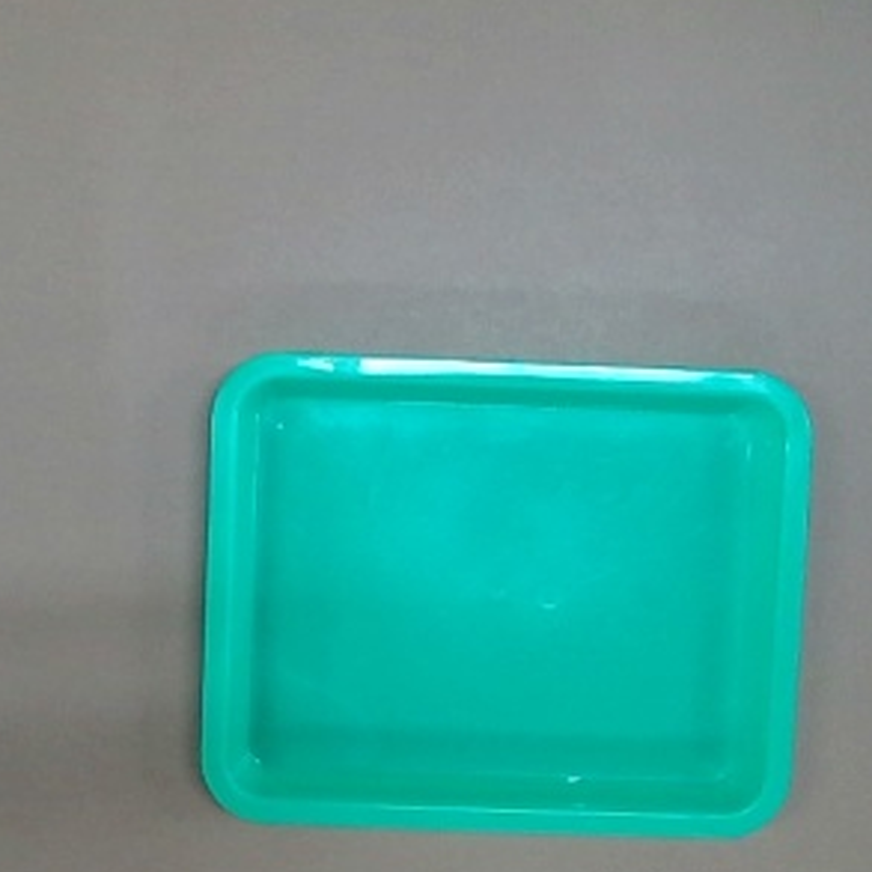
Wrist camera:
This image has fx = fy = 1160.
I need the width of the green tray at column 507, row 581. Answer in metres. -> That'd be about 0.330 metres.
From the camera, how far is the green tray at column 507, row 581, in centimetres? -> The green tray at column 507, row 581 sits about 66.6 centimetres away.
